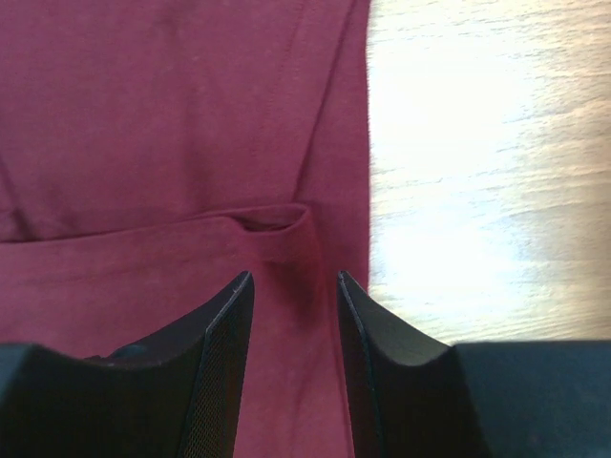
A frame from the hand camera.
range to the maroon t-shirt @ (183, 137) (inches) ... 7.0
the maroon t-shirt lateral displacement from the fingertips (inches) ... left by 2.1
